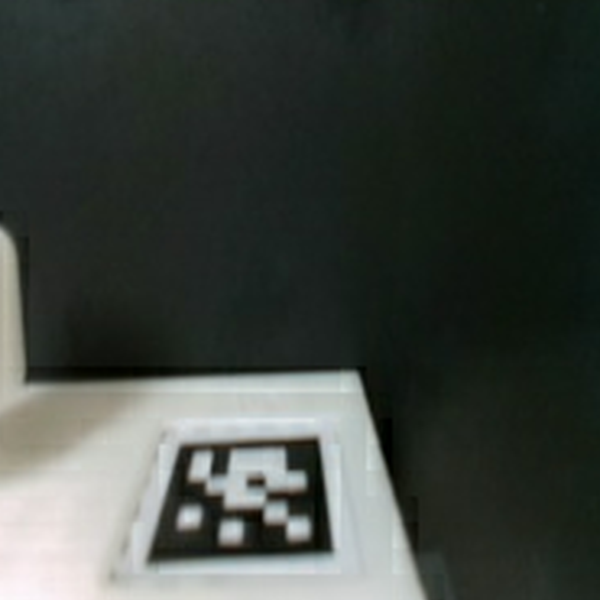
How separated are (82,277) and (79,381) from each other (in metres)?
0.011

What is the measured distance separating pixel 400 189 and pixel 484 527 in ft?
0.129

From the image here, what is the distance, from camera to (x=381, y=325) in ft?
0.295

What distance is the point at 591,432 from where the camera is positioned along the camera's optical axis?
93 mm

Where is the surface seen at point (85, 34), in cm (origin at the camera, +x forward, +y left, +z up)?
(8.3, 3.4, 2.4)

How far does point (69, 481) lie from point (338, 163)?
4.9 centimetres

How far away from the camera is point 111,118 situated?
8.4cm

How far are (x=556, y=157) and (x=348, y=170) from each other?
3.4 centimetres

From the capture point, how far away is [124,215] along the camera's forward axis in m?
0.087

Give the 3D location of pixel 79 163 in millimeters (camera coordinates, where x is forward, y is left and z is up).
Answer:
(85, 37, 13)

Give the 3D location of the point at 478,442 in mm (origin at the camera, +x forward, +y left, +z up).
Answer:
(93, -32, -15)

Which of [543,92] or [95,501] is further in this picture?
[543,92]

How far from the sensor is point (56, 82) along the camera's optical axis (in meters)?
0.084

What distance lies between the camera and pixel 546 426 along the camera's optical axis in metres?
0.093

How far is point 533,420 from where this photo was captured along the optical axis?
9.3 centimetres

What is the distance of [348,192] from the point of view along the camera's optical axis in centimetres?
8.7

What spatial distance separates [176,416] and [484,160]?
2.19 inches

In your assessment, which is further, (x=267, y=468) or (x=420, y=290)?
(x=420, y=290)

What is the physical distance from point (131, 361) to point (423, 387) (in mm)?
52

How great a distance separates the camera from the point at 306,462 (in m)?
0.069
